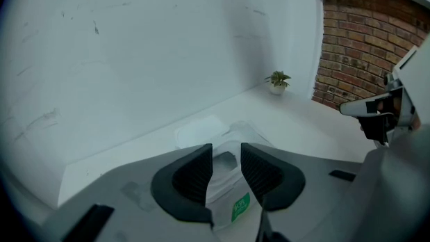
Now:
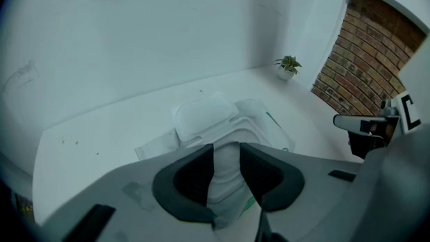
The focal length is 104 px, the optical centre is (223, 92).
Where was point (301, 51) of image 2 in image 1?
[292, 62]
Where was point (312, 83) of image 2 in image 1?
[313, 87]
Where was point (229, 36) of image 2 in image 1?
[218, 69]
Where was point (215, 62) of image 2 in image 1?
[211, 93]
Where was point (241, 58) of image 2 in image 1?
[234, 84]
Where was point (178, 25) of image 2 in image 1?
[174, 71]
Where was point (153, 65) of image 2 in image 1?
[159, 105]
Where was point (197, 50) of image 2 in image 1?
[193, 87]
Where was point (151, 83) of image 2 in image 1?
[159, 120]
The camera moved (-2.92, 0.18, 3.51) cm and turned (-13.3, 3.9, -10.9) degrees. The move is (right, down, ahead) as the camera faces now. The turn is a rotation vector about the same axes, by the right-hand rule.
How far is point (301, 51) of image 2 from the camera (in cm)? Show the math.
Match in image 1: (292, 62)
Lens distortion: too large to triangulate
Estimated depth ≈ 51.6 cm
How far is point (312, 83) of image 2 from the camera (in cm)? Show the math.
Match in image 1: (313, 87)
Lens distortion: too large to triangulate
Estimated depth ≈ 65.8 cm
